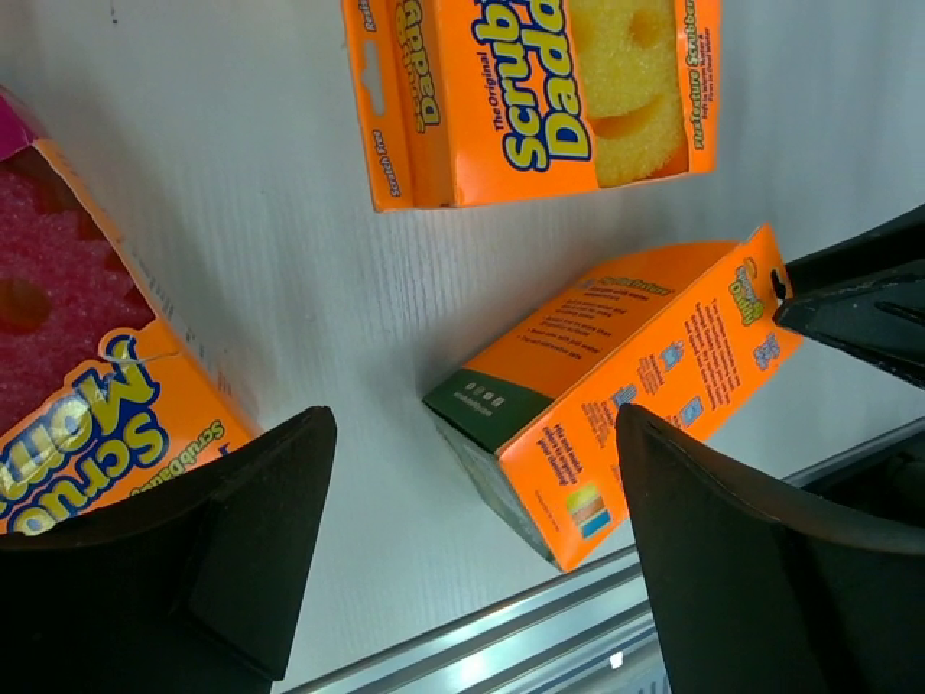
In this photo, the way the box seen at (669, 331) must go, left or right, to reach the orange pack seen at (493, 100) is left.
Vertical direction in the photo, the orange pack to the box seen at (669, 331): down.
